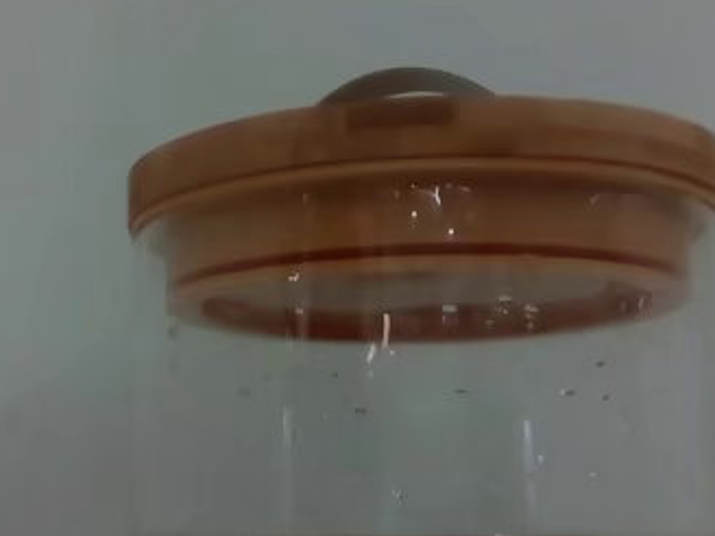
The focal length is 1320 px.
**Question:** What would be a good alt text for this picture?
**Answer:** A clear container topped with a round orange-brown lid, set against a plain grey background.

**Question:** How far off is the surface at <607, 534> from the surface at <705, 356>? Reply in plain English.
**Answer:** Roughly 25.3 cm.

**Question:** How much more remote from the camera is the surface at <705, 356> than the surface at <635, 432>? Reply in plain English.
**Answer:** 21.1 cm more distance.

**Question:** Taking 20 cm as the threshold, is the surface at <258, 399> beyond it from the camera? (Y/N)
**Answer:** Y

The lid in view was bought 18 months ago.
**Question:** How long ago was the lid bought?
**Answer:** The lid was bought 18 months ago.

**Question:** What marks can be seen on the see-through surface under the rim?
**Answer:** Small dark specks and bright glints

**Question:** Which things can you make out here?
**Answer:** A clear container and its round lid

**Question:** camera to the wooden lid near <430, 177> longer than camera to the surface at <53, 303>? (Y/N)
**Answer:** N

